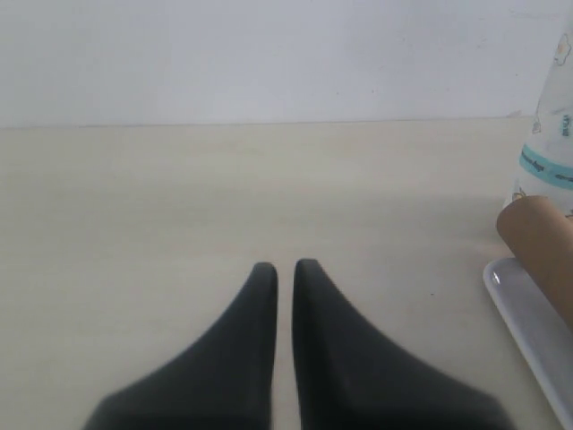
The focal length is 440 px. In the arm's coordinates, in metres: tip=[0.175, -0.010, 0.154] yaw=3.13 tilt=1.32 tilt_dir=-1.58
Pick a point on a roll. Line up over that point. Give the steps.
Roll: at (544, 246)
Where the gripper would land: below the image
Gap right in the image: about 0.192 m
Gap up in the image: about 0.170 m
Image right, in the arm's axes = (cos(yaw), sin(yaw)) = (cos(3.13), sin(3.13)) = (-1.000, 0.012)
Image up, in the arm's axes = (-sin(yaw), cos(yaw)) = (-0.012, -1.000)
Move = gap right * image right + gap up * image up = 0.192 * (-1.000, 0.012) + 0.170 * (-0.012, -1.000) = (-0.194, -0.168) m
New position = tip + move = (0.175, -0.010) + (-0.194, -0.168) = (-0.019, -0.178) m
Distance to move = sqrt((-0.194)^2 + (-0.168)^2) = 0.257 m
Already lined up (within 0.02 m)? 0.257 >= 0.02, so no
